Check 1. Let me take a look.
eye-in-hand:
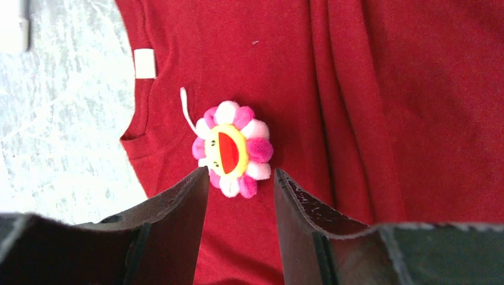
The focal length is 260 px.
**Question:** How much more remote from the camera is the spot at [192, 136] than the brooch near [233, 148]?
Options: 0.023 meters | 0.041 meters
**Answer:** 0.041 meters

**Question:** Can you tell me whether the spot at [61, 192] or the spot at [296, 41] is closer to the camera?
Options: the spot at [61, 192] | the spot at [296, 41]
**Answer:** the spot at [296, 41]

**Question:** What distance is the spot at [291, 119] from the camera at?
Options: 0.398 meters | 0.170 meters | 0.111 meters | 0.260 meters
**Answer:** 0.170 meters

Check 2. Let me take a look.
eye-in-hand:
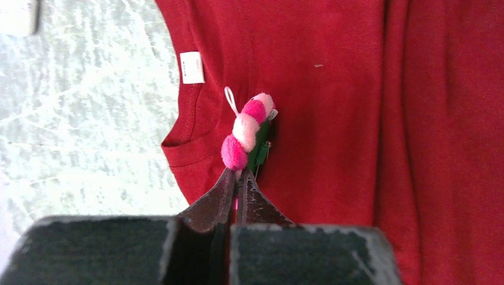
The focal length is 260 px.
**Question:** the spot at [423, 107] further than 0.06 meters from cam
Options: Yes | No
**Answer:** Yes

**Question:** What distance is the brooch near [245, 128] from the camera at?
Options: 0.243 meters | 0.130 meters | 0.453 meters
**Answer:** 0.130 meters

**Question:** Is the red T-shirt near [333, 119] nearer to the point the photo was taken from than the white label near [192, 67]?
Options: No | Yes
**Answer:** Yes

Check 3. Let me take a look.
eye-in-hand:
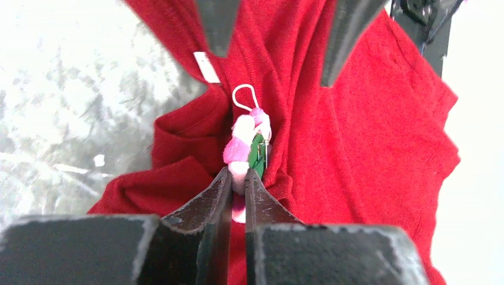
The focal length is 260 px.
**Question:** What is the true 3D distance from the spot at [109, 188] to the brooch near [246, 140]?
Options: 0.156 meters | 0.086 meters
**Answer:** 0.086 meters

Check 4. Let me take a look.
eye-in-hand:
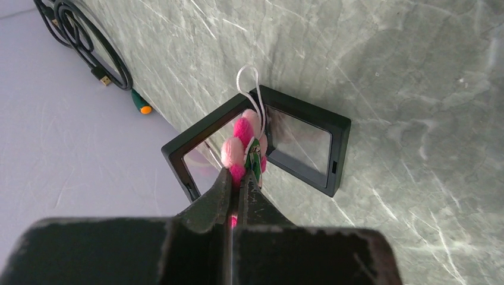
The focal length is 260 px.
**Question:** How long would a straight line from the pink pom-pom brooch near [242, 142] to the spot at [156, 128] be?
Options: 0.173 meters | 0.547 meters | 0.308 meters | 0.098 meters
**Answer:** 0.308 meters

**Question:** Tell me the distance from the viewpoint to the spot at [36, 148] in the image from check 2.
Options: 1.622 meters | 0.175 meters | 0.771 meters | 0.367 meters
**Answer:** 0.367 meters

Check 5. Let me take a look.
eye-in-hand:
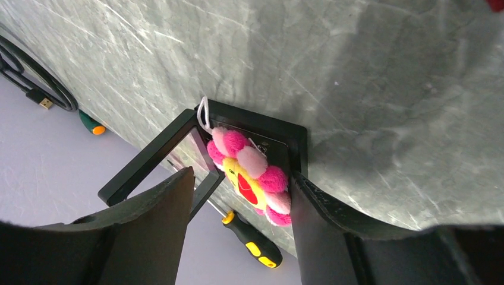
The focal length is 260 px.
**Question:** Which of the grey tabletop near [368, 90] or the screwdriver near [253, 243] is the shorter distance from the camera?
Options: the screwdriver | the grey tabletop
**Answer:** the grey tabletop

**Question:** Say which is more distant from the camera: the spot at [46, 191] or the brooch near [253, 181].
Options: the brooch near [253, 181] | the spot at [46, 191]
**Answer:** the spot at [46, 191]

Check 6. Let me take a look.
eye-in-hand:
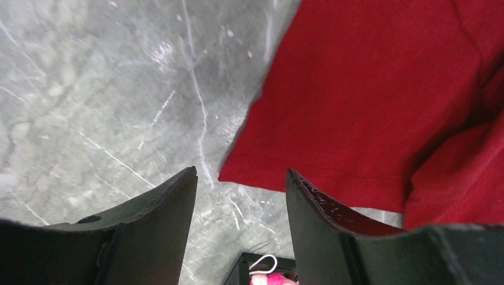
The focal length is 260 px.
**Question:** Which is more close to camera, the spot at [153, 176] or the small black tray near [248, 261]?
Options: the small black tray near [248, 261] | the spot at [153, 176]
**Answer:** the spot at [153, 176]

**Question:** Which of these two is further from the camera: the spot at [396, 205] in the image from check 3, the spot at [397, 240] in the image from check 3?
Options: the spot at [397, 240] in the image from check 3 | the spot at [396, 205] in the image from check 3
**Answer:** the spot at [396, 205] in the image from check 3

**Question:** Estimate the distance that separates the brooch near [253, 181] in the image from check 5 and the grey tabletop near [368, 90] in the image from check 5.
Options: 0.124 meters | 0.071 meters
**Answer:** 0.071 meters

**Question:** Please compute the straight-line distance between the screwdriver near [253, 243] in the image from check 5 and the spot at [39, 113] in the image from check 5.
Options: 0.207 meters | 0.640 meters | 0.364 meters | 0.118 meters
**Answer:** 0.364 meters

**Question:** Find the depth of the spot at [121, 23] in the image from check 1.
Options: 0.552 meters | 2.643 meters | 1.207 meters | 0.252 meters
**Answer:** 0.252 meters

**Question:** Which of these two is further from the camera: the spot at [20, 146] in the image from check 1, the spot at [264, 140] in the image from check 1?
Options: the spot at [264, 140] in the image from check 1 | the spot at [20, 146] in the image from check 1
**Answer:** the spot at [20, 146] in the image from check 1

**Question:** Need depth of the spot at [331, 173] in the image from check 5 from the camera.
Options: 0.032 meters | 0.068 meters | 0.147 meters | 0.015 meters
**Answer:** 0.147 meters

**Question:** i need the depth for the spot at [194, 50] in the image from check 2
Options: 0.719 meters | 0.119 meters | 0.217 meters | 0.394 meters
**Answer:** 0.217 meters

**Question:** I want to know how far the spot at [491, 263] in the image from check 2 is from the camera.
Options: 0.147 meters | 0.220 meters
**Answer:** 0.147 meters

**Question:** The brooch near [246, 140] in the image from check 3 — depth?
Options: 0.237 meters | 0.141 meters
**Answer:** 0.141 meters

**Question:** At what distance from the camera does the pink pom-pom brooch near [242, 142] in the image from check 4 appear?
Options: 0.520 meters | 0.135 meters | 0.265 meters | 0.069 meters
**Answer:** 0.135 meters

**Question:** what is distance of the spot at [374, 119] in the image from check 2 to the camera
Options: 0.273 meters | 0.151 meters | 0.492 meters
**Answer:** 0.151 meters

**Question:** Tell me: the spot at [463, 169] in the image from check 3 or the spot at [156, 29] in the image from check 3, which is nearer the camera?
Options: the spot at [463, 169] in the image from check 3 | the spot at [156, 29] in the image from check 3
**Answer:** the spot at [156, 29] in the image from check 3

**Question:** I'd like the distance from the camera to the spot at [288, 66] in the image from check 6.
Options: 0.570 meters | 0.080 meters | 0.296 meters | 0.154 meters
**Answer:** 0.154 meters

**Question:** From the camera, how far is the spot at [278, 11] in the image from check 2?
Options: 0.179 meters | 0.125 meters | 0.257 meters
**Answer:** 0.179 meters

